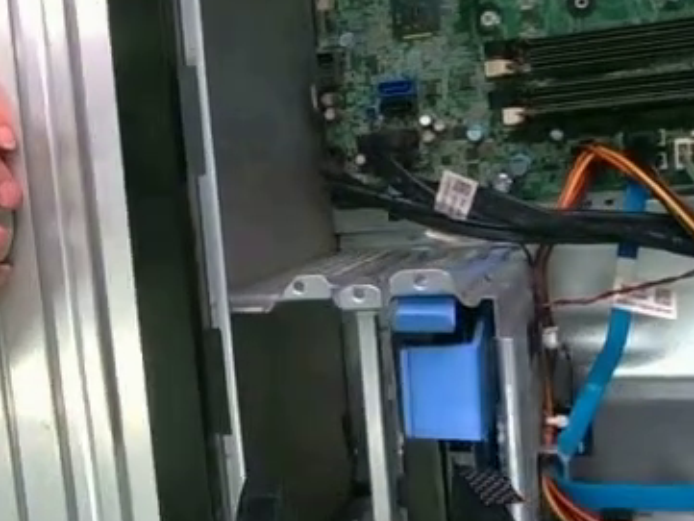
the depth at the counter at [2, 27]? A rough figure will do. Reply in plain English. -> Estimated at 0.44 m.
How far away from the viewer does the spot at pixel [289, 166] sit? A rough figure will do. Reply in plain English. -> The camera is 0.32 m from the spot at pixel [289, 166].
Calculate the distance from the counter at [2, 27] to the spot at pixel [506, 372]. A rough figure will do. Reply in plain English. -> I get 0.38 m.
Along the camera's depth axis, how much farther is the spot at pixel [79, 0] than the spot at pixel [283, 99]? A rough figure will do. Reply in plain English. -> Just about 0.11 m.
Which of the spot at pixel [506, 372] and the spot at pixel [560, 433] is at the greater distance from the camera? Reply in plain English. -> The farther one is the spot at pixel [560, 433].
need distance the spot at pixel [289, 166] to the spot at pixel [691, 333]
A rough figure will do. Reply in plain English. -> Straight line: 0.19 m.
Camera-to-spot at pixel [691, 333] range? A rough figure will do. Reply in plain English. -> It's roughly 0.34 m from the lens.
